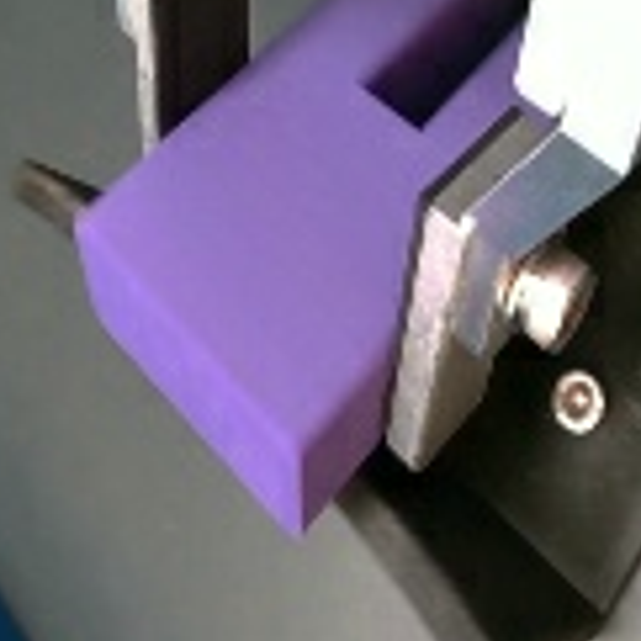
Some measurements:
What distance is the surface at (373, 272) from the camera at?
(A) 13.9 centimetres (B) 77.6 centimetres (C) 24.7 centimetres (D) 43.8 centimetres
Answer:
A
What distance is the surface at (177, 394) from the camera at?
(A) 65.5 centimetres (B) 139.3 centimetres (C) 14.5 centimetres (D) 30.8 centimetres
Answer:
C
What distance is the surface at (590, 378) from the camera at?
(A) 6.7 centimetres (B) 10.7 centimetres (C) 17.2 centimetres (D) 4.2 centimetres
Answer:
C
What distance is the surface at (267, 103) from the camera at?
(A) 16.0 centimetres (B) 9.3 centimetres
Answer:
A
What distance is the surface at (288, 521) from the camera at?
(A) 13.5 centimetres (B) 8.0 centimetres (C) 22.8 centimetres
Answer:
A
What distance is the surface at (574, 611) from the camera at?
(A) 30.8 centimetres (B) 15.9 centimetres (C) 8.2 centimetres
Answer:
B
